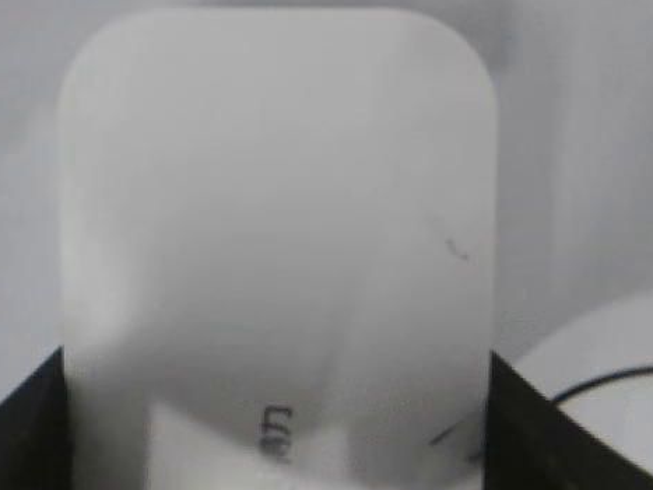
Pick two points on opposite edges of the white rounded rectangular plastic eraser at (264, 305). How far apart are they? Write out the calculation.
Real size ~ 6.0 cm
Edge pixels: (65, 305), (491, 305)
Size in the image = 491 - 65 = 426 px
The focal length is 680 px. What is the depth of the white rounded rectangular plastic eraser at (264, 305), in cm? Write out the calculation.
Depth = focal length * real size / size in the image = 680 * 6.0 / 426 = 9.6 cm
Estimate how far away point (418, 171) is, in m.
0.10
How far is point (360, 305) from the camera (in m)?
0.10
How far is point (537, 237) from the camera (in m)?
0.14
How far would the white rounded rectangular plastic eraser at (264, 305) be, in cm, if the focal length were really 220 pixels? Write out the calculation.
Depth = focal length * real size / size in the image = 220 * 6.0 / 426 = 3.1 cm
